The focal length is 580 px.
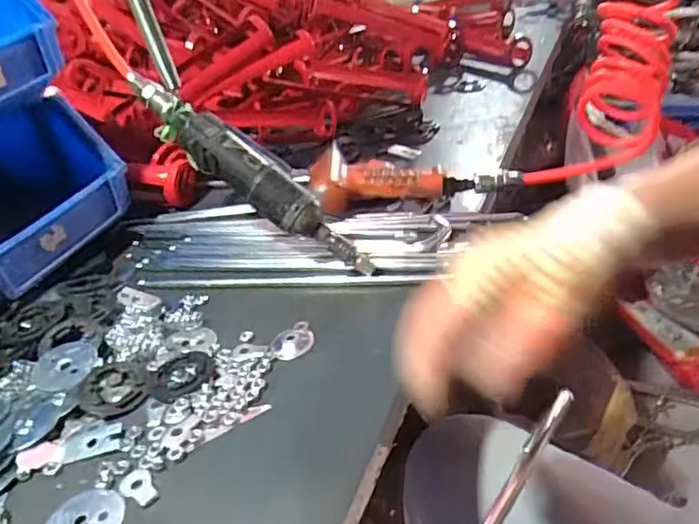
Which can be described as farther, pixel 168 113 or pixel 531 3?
pixel 531 3

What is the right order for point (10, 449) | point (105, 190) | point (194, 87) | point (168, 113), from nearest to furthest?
point (10, 449) < point (168, 113) < point (105, 190) < point (194, 87)

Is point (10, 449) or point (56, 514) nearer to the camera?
point (56, 514)

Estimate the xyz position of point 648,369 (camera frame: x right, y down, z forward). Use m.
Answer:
(0.559, 0.200, 1.049)

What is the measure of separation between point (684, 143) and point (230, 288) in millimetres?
995

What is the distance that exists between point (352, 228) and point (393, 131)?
0.844 ft

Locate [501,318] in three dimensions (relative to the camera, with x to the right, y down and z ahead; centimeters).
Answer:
(7.8, 2.9, 29.3)

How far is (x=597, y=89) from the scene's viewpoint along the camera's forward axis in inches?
22.19

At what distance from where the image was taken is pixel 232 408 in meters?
0.408

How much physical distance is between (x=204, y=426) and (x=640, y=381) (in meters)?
0.925

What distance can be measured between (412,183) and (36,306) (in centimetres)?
36.1

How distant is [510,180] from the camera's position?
57.7 cm

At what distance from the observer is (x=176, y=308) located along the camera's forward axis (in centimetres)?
51.8

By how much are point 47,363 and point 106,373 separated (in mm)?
56

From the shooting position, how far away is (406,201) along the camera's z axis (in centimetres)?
59.7

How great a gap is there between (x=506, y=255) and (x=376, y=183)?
0.996ft

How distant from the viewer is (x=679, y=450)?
940 mm

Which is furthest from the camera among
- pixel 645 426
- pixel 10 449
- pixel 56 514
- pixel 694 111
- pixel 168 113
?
pixel 694 111

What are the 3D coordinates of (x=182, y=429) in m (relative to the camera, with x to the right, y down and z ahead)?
(-0.111, 0.112, 0.401)

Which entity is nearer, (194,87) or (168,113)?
(168,113)

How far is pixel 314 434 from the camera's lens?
0.393m

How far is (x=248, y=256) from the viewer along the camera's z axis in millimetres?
568

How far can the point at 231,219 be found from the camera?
639 mm
